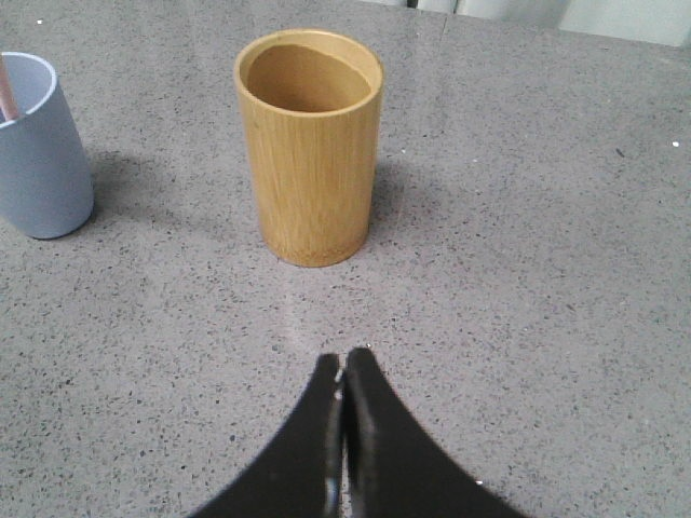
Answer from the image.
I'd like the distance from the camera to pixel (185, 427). 0.295 meters
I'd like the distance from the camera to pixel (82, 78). 0.490 meters
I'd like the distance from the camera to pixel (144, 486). 0.276 meters
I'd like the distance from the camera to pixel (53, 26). 0.542 meters
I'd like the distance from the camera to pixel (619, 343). 0.337 meters
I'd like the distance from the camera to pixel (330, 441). 0.079 meters
